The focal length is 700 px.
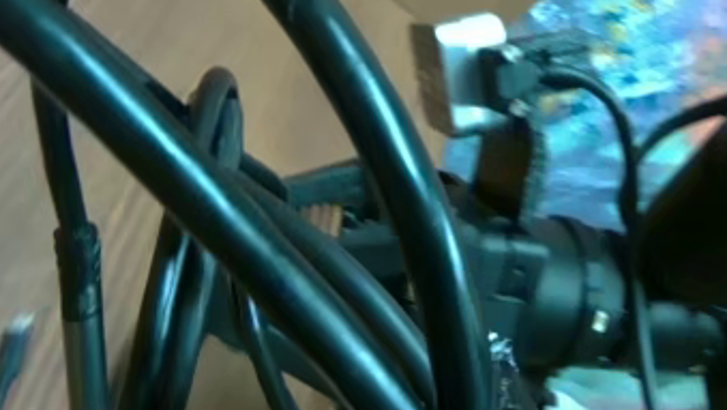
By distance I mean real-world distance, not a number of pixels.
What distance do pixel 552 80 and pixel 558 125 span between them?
0.740 metres

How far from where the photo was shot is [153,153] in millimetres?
68

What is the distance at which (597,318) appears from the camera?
0.810 ft

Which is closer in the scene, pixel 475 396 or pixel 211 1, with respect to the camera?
pixel 475 396

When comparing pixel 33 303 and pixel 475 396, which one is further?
pixel 33 303

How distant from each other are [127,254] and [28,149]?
0.091 m

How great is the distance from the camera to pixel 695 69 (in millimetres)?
830

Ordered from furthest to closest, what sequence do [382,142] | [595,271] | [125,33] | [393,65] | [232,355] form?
[393,65]
[125,33]
[232,355]
[595,271]
[382,142]

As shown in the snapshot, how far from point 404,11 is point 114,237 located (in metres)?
0.484

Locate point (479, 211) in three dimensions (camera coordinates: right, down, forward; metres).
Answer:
(0.041, 0.002, 0.241)

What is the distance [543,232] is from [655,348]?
0.216ft

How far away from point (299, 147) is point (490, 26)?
409 mm

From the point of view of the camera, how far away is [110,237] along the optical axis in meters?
0.484

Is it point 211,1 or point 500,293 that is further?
point 211,1

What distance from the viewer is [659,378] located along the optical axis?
0.274 meters

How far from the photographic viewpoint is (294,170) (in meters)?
0.609

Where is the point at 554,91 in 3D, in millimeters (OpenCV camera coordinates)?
(67, -40, 236)

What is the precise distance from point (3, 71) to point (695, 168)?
44.3 cm

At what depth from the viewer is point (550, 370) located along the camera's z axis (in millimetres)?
261

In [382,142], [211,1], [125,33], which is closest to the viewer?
[382,142]

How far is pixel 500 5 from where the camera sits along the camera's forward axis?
0.811 metres

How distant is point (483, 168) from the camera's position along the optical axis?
0.843ft

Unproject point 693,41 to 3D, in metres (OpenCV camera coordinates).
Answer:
(0.408, -0.201, 0.802)
